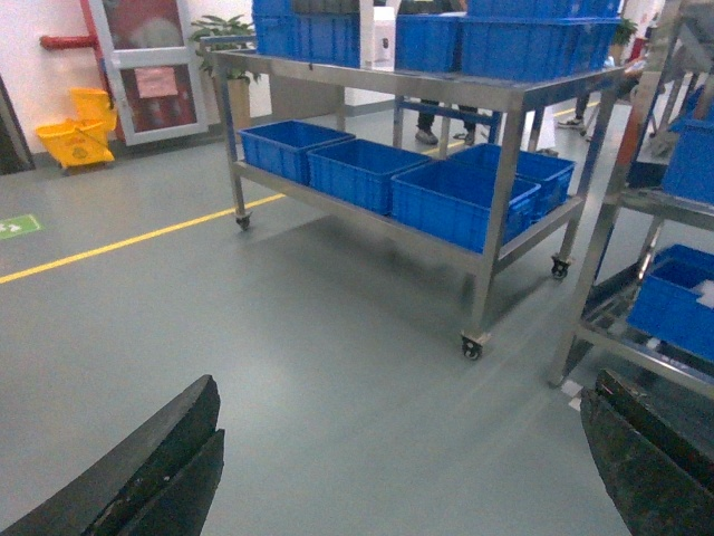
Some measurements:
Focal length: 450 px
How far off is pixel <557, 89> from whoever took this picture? 4.2 ft
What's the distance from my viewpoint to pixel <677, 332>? 4.1 ft
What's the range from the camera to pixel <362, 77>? 4.9 ft
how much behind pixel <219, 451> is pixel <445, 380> 4.6 ft
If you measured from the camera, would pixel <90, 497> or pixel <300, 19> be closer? pixel <90, 497>
